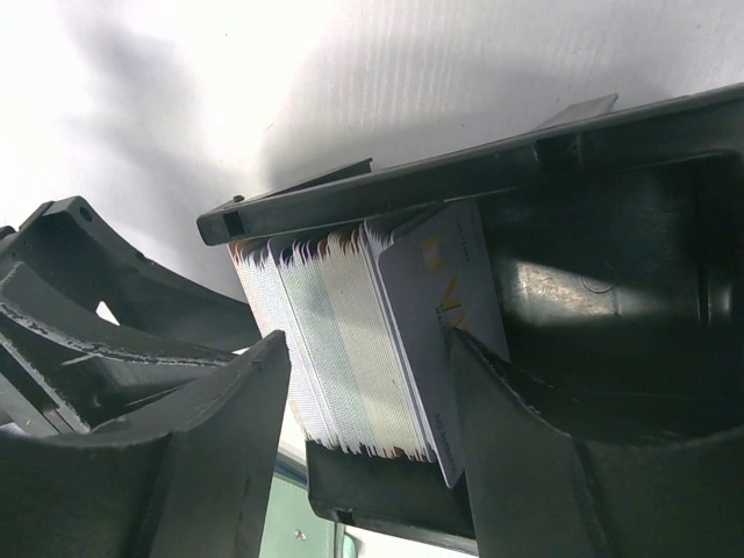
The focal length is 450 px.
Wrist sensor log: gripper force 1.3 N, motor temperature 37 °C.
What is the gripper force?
The gripper force is 1.3 N.

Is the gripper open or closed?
The gripper is open, with its two fingers apart.

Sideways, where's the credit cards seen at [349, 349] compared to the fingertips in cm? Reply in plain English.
0.7 cm to the left.

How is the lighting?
It is uneven, with a bright white surface and dark shadows inside the black tray.

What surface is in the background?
A plain white surface

